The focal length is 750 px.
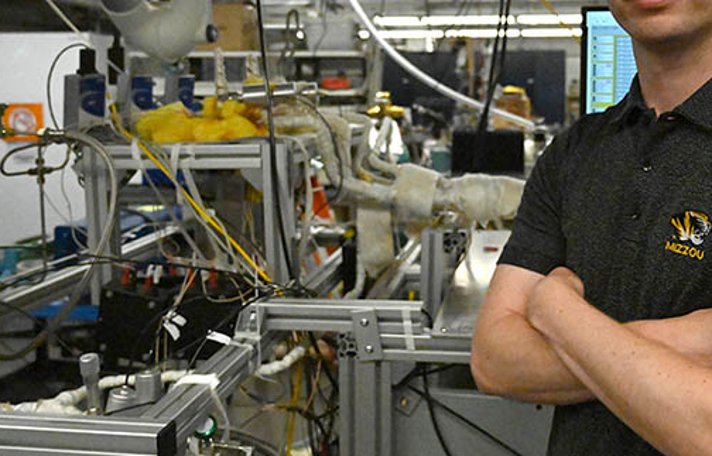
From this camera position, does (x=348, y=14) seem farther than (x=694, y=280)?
Yes

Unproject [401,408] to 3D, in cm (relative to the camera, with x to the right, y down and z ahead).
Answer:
(10, 38, 161)

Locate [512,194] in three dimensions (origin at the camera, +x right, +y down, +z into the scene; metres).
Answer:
(0.37, -0.08, 1.75)

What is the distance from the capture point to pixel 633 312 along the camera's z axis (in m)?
0.90

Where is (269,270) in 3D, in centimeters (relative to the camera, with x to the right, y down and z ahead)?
(-18, 9, 161)

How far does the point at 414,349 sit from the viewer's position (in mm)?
1412

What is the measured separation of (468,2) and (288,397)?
577cm

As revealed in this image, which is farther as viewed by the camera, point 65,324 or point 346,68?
point 346,68

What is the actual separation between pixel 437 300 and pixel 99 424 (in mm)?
789

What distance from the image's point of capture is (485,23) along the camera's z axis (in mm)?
7903

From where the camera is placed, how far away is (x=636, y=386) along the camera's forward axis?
2.55ft

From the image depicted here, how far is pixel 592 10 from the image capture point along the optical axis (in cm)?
175

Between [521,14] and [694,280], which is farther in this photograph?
[521,14]

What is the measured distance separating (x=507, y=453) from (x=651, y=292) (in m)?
0.79

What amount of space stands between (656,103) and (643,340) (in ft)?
1.10

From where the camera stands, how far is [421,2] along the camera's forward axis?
365 inches

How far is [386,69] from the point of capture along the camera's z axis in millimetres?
5616

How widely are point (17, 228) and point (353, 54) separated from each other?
2.67 meters

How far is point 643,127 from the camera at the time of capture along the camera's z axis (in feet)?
3.13

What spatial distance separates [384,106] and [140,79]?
129 centimetres

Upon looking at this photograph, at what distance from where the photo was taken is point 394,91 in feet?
18.5

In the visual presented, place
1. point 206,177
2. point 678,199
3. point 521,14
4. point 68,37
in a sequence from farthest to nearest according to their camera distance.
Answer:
point 521,14, point 68,37, point 206,177, point 678,199

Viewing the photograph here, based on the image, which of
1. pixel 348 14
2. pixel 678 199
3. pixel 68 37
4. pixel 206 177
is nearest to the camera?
pixel 678 199
